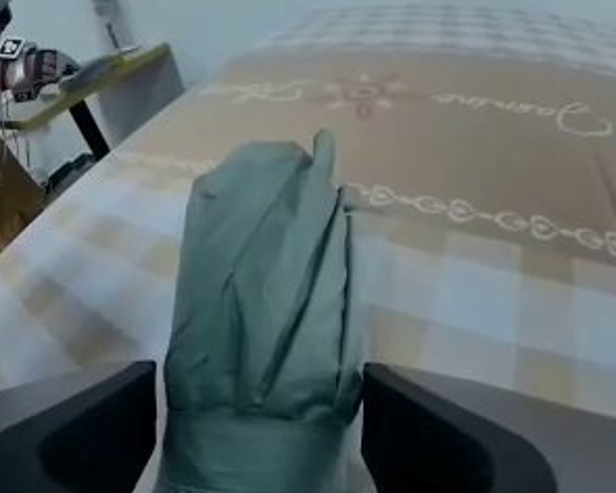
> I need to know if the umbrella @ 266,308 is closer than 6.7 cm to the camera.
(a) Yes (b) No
b
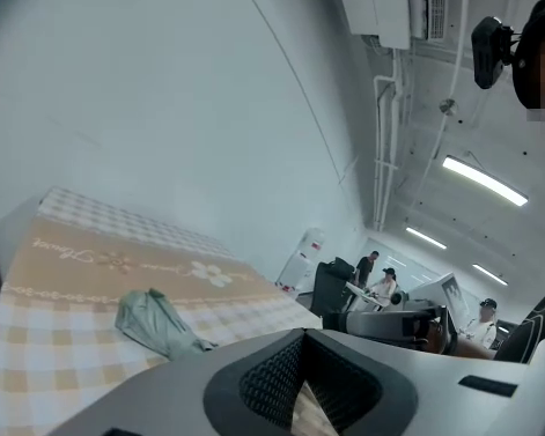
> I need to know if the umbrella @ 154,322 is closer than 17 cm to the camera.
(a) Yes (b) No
b
